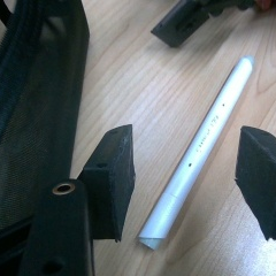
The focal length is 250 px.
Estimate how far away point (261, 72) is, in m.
0.189
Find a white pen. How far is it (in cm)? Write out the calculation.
Position in the image: (207, 137)
Opposite edges: (189, 146), (207, 156)
Span in pixels = sqrt((207 - 189)^2 + (156 - 146)^2) = 21 px
True span: about 1.2 cm
Distance from the camera = focal length * true span / span in pixels = 250 * 1.2 / 21 = 14.3 cm
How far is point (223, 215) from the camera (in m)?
0.138
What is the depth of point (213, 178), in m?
0.148
